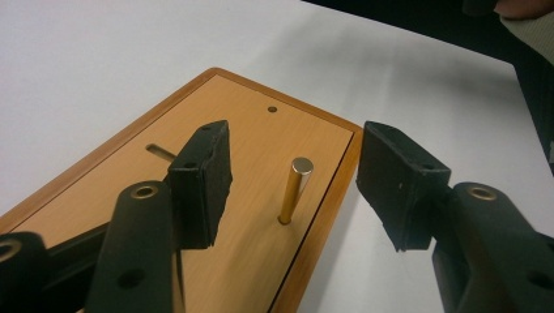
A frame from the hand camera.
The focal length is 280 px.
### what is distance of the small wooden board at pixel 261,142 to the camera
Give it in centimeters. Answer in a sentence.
Measured from the camera, the small wooden board at pixel 261,142 is 19.0 cm away.

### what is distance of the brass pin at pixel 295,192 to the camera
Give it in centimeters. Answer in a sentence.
Measured from the camera, the brass pin at pixel 295,192 is 12.4 cm away.

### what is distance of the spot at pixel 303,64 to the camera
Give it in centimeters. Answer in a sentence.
Measured from the camera, the spot at pixel 303,64 is 26.9 cm away.

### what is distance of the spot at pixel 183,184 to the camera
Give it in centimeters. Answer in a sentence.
Measured from the camera, the spot at pixel 183,184 is 7.2 cm away.

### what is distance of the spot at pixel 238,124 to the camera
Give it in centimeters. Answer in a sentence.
Measured from the camera, the spot at pixel 238,124 is 19.9 cm away.

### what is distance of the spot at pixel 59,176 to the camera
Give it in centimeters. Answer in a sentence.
Measured from the camera, the spot at pixel 59,176 is 15.3 cm away.

